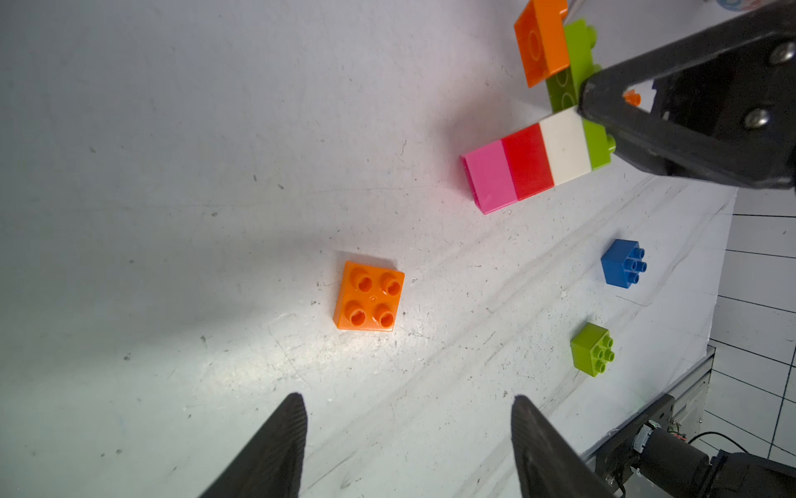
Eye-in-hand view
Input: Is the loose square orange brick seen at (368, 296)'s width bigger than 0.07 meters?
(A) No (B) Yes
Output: A
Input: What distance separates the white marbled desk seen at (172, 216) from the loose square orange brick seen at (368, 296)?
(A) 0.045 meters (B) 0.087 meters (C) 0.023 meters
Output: B
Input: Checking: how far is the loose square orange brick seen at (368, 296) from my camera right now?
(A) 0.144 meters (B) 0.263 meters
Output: A
